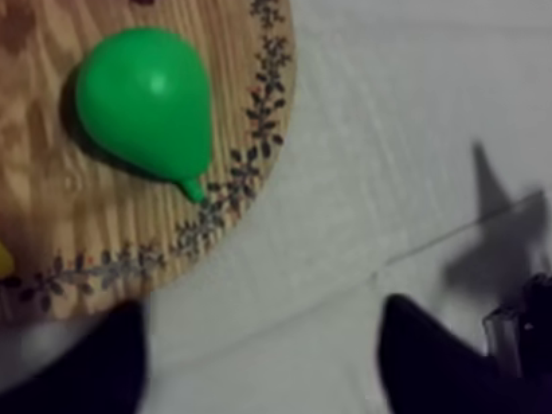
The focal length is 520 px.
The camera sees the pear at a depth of 24 centimetres.
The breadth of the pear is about 7 centimetres.
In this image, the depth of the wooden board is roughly 26 centimetres.
